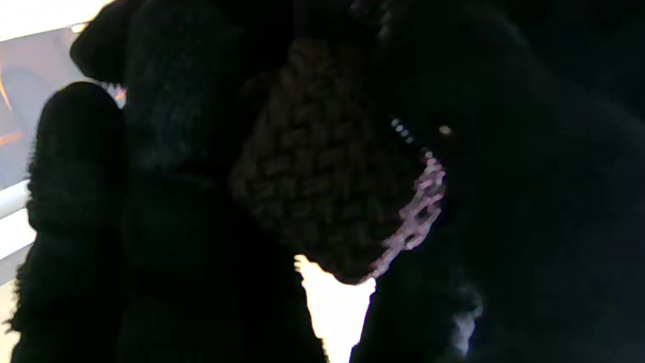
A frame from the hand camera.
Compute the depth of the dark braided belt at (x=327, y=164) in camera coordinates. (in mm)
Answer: about 92 mm
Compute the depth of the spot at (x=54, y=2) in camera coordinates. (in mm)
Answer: about 352 mm
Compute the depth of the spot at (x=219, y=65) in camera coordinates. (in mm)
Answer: about 87 mm
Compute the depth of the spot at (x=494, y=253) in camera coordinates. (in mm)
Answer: about 71 mm
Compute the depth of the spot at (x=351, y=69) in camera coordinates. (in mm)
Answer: about 94 mm
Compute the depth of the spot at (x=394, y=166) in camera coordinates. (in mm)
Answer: about 93 mm
